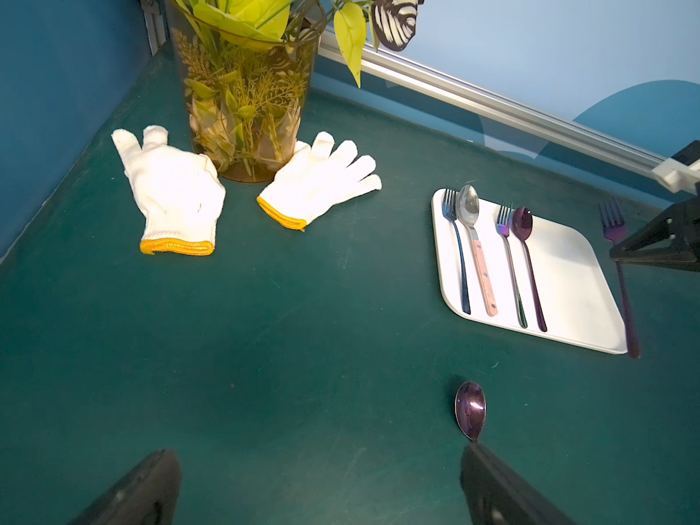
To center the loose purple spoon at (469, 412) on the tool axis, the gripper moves 153 mm right and 169 mm down.
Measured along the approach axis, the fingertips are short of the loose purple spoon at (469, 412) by 149 mm.
